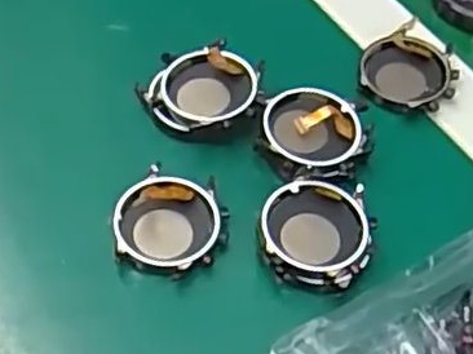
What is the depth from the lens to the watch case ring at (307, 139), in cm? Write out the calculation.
Edge pixels: (255, 144), (372, 144)
Physical size parallel to the image plane ≈ 5.4 cm
Size in the image = 372 − 255 = 117 px
Focal length ≈ 790 px
Distance from the camera = focal length × physical size ÷ size in the image = 790 × 5.4 ÷ 117 = 36.5 cm
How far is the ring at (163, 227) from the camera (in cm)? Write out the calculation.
Edge pixels: (111, 218), (228, 218)
Physical size parallel to the image plane ≈ 5.0 cm
Size in the image = 228 − 111 = 117 px
Distance from the camera = focal length × physical size ÷ size in the image = 790 × 5.0 ÷ 117 = 33.8 cm
